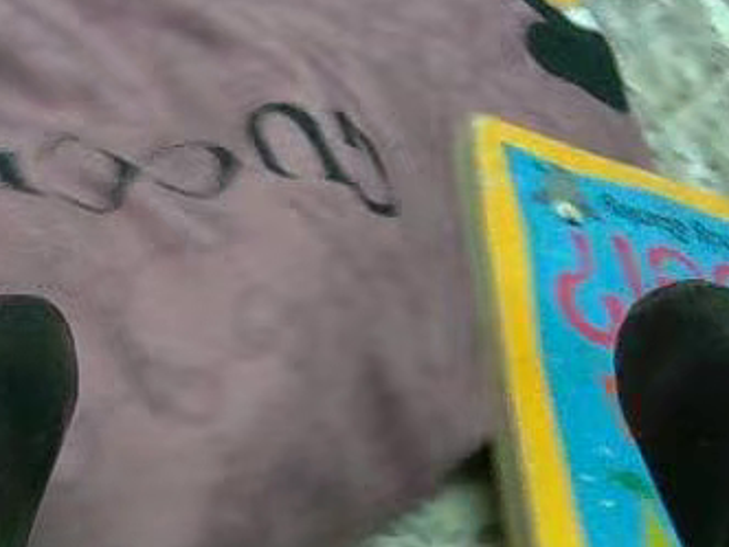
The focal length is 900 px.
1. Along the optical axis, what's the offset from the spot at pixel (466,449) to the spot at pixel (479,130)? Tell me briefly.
Roughly 4.9 centimeters.
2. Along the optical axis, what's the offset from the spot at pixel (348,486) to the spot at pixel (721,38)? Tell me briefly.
Roughly 29.4 centimeters.
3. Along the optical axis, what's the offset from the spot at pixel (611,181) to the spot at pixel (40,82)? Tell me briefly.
Roughly -9.8 centimeters.
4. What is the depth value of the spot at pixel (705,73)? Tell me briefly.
I'd estimate 43.4 centimeters.
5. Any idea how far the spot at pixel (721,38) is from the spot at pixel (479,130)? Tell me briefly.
approx 25.6 centimeters
